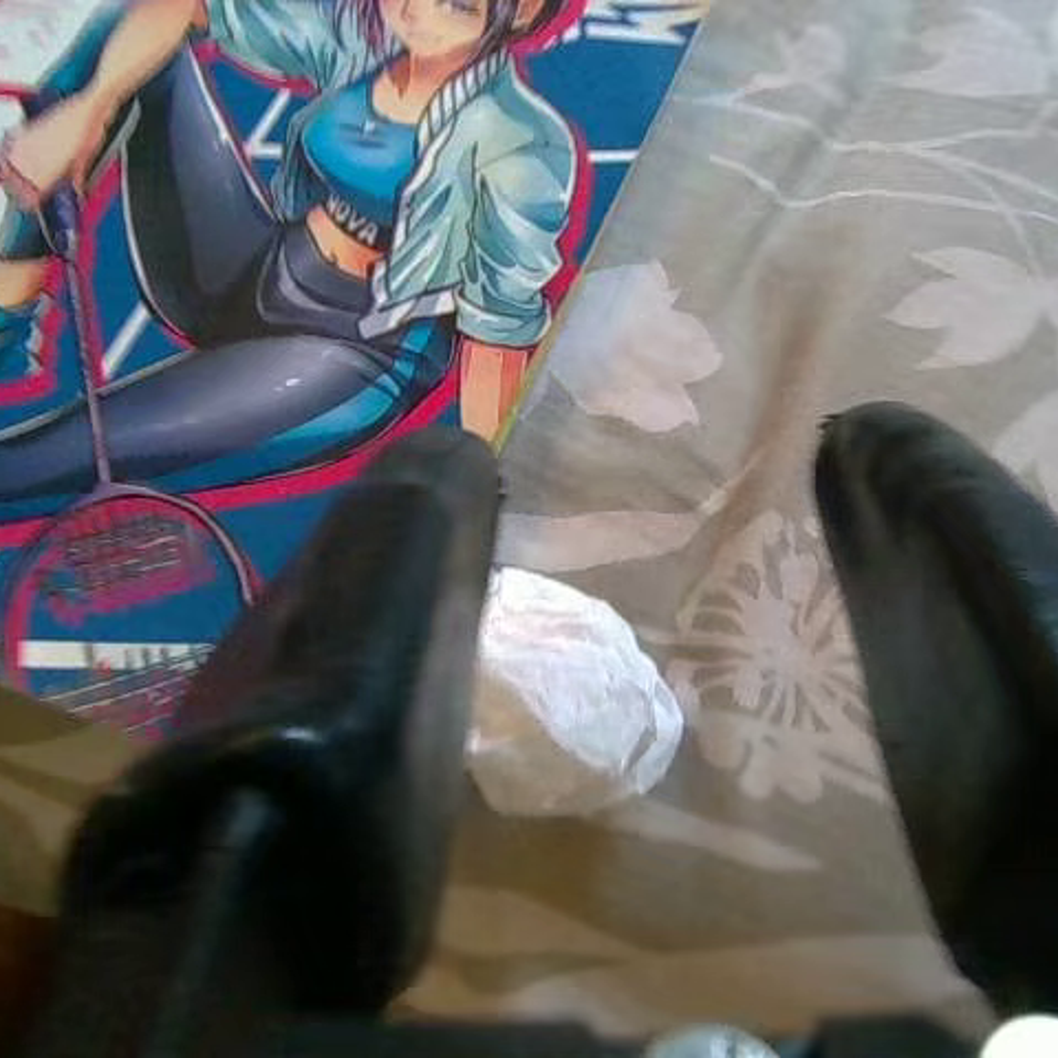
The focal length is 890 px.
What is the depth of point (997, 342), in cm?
20.2
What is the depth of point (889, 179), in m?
0.213
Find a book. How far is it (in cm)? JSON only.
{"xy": [298, 252], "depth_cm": 17.2}
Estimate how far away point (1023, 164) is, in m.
0.221
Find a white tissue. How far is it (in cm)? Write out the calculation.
Location: (578, 717)
Edge pixels: (566, 814), (590, 597)
Size in pixels = √((590 − 566)² + (814 − 597)²) = 218 px
Real size ≈ 3.7 cm
Distance from the camera = focal length × real size ÷ size in pixels = 890 × 3.7 ÷ 218 = 15.1 cm
